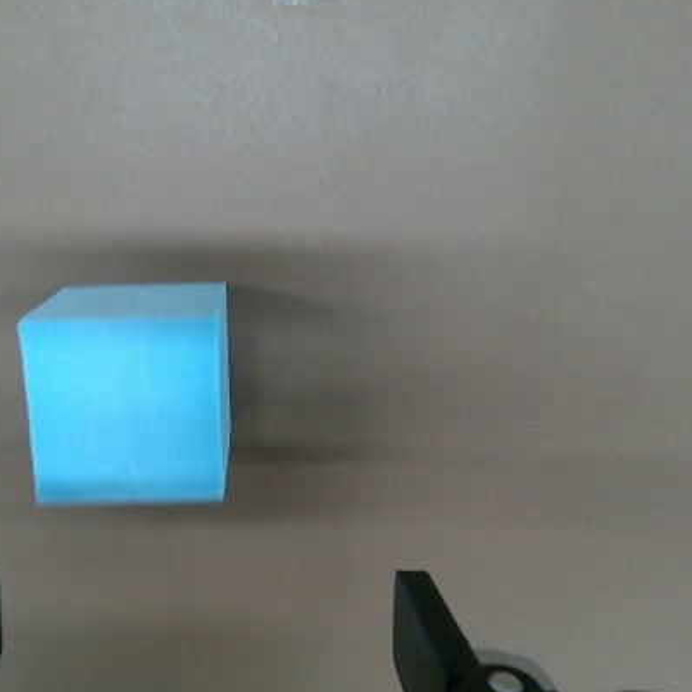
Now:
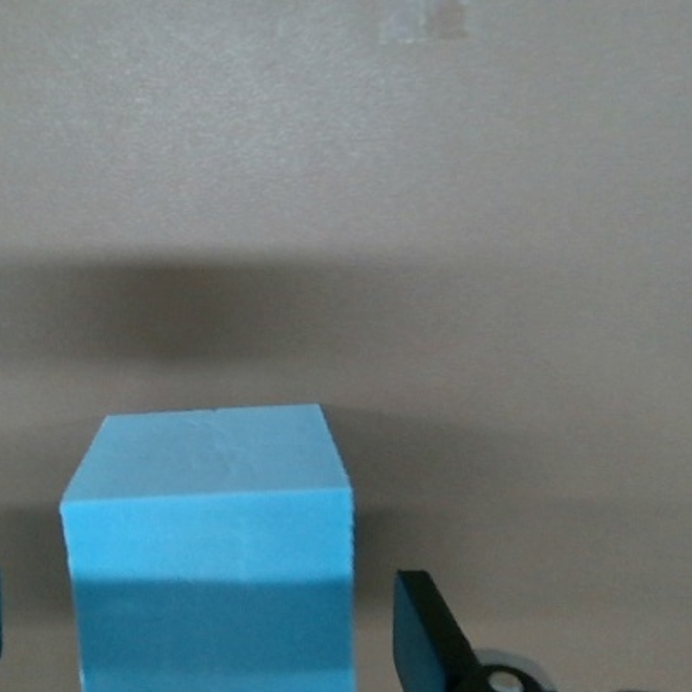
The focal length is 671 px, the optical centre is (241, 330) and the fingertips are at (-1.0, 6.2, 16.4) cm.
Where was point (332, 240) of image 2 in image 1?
[236, 155]
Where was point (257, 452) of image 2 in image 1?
[166, 303]
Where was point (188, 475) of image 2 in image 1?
[111, 311]
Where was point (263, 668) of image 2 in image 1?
[159, 446]
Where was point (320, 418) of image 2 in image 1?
[222, 289]
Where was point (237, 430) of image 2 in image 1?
[156, 293]
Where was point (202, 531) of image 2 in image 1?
[116, 344]
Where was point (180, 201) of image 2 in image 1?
[120, 123]
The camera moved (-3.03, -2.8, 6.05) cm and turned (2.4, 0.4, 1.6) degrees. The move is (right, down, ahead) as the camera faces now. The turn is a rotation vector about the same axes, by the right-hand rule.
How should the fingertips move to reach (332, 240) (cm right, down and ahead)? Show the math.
In image 1: (236, 155)
Lens distortion: small
Corrected for the turn = (236, 155) rotated by (-2.4, -0.4, -1.6) degrees = (227, 185)
Shift in x = 227 − 332 = -105 px
Pixels from centre = 227 − 241 = -14 px
Depth = (focal length × move right − pixels from centre × move ahead) / shift = (671 × (-3.03) − (-14) × 6.05) / (-105) = (-2033.13 − (-84.7)) / (-105) = -1948.43 / (-105) = 18.6 cm
Right of the camera = (x − centre x) × depth / focal length = (332 − 241) × 18.6 / 671 = 2.5 cm
Down from the camera = (y − centre y) × depth / focal length = (240 − 330) × 18.6 / 671 = -2.5 cm
Offset = (right, down, depth) − fingertips = (2.5, -2.5, 18.6) − (-1.0, 6.2, 16.4) = (3.5, -8.7, 2.2) cm
Between the fingers? no
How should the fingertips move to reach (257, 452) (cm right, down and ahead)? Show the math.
In image 1: (166, 303)
Lens distortion: small
Corrected for the turn = (166, 303) rotated by (-2.4, -0.4, -1.6) degrees = (161, 333)
Shift in y = 333 − 452 = -119 px
Pixels from centre = 333 − 330 = 3 px
Depth = (focal length × move down − pixels from centre × move ahead) / shift = (671 × (-2.8) − 3 × 6.05) / (-119) = (-1878.8 − 18.15) / (-119) = -1896.95 / (-119) = 15.9 cm
Right of the camera = (x − centre x) × depth / focal length = (257 − 241) × 15.9 / 671 = 0.4 cm
Down from the camera = (y − centre y) × depth / focal length = (452 − 330) × 15.9 / 671 = 2.9 cm
Offset = (right, down, depth) − fingertips = (0.4, 2.9, 15.9) − (-1.0, 6.2, 16.4) = (1.4, -3.3, -0.5) cm
Between the fingers? no
